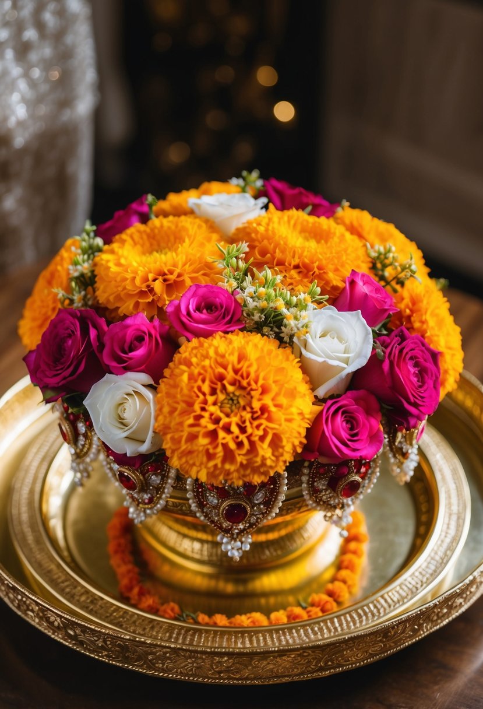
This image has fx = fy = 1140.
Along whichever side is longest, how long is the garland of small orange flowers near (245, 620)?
roughly 14.6 centimetres
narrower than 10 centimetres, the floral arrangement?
no
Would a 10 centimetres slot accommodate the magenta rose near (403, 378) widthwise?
yes
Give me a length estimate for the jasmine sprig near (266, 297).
roughly 6.9 centimetres
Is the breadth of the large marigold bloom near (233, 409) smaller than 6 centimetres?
no
